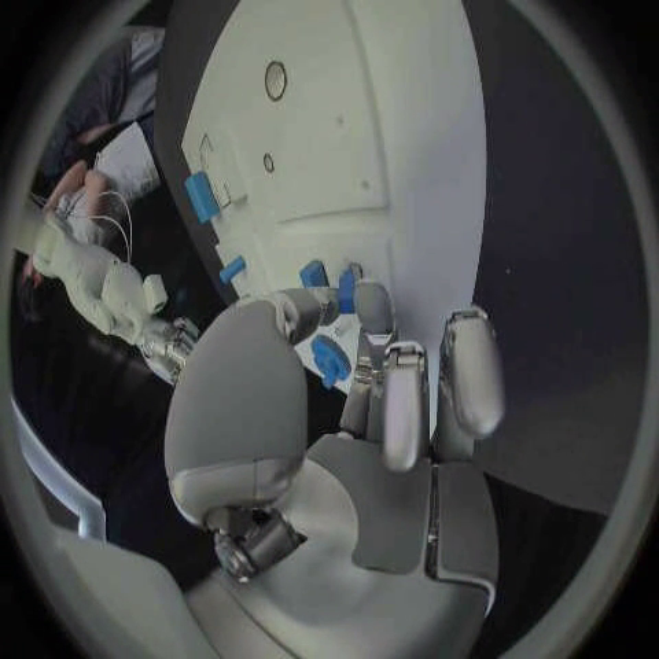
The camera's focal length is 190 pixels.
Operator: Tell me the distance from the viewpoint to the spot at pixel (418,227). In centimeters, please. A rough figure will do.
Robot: Its depth is about 9cm.
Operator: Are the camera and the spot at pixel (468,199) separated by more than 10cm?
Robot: Nope.
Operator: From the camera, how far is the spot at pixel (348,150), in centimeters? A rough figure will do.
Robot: Close to 8cm.
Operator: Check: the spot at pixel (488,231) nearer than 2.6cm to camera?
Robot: Nope.
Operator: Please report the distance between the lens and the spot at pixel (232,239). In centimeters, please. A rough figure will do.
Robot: The camera is 24cm from the spot at pixel (232,239).
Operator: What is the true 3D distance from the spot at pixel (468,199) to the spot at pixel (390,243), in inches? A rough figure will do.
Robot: Around 2in, point to point.
